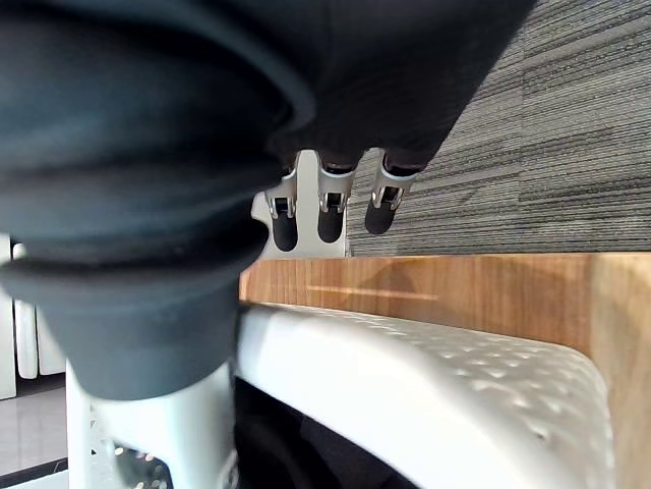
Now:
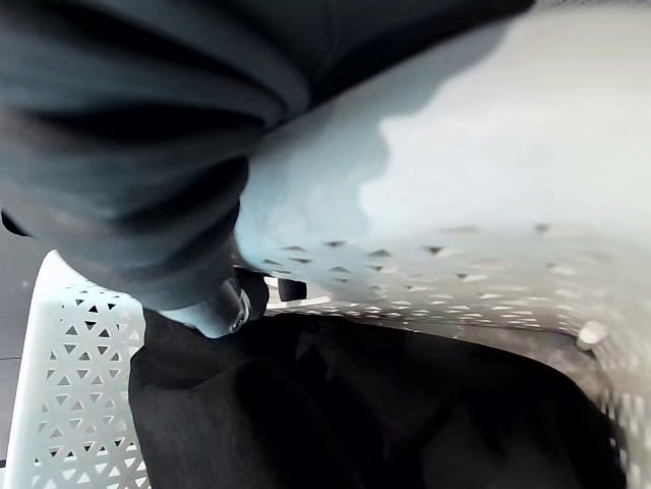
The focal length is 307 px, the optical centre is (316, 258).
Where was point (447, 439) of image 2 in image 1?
out of view
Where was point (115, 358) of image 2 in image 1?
out of view
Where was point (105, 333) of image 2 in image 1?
out of view
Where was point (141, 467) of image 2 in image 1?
out of view
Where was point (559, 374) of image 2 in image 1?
out of view
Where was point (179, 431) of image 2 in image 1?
out of view
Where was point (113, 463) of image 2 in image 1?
out of view
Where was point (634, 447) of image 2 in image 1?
out of view
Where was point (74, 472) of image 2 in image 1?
out of view
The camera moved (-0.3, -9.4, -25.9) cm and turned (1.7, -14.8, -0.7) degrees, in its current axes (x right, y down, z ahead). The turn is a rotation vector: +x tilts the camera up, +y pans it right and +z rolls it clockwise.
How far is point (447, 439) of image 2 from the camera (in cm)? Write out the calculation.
In image 1: out of view, so can't triangulate
Estimated depth ≈ 14.2 cm
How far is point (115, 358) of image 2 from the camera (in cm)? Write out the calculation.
In image 1: out of view, so can't triangulate
Estimated depth ≈ 19.3 cm
